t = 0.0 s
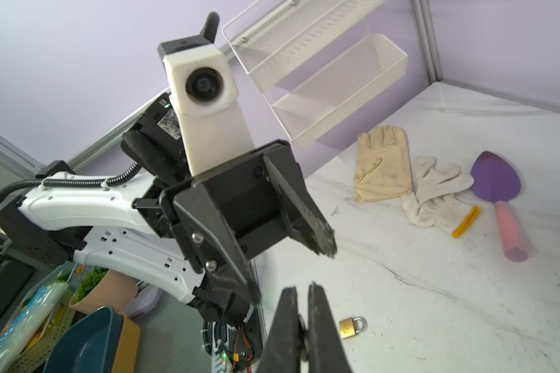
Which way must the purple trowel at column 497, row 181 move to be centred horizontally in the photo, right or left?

left

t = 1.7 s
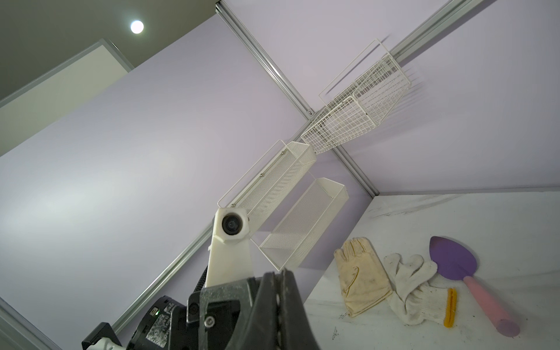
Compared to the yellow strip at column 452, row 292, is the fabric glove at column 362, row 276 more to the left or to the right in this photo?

left

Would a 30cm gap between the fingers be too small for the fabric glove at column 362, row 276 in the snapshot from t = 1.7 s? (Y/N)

N

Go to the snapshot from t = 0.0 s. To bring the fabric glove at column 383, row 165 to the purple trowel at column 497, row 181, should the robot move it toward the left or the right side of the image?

right

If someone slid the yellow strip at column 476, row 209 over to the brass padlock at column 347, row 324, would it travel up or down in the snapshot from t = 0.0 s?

down

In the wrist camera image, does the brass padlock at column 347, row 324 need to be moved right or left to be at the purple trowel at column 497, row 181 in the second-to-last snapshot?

right

